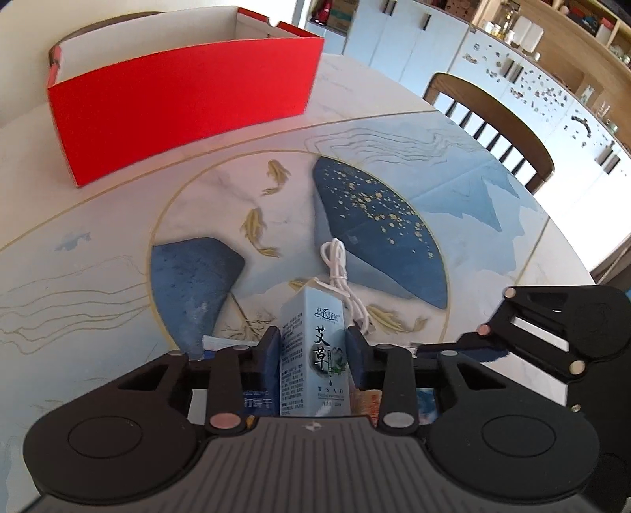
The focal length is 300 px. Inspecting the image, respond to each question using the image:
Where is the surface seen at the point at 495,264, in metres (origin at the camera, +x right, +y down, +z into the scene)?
(0.197, 0.002, 0.273)

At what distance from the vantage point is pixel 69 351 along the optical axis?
13.8 cm

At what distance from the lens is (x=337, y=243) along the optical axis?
8.43 inches

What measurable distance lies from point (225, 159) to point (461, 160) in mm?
334

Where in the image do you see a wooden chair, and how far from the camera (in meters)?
(493, 114), 0.650 meters

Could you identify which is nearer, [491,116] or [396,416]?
[396,416]

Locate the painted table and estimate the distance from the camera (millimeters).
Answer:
(117, 245), 189 millimeters

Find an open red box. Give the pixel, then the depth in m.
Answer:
(178, 103), 0.218 m

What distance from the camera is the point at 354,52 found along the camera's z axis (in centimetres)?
207.7

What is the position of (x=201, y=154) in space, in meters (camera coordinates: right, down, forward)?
(-0.108, -0.105, 0.261)

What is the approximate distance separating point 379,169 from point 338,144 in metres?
0.06

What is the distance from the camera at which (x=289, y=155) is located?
287 mm

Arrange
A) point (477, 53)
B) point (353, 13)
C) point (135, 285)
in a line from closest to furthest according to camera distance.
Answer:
point (135, 285) → point (477, 53) → point (353, 13)

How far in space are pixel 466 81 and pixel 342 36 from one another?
2069 mm

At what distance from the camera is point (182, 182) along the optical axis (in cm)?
23.7

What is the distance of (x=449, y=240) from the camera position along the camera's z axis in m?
0.27

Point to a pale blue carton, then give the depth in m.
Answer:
(316, 323), 0.139 m

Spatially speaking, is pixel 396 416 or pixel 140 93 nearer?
pixel 396 416

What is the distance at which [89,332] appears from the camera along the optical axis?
0.15 meters

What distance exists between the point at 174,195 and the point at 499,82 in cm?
204.2

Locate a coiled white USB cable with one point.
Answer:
(338, 276)

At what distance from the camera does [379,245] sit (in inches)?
9.68
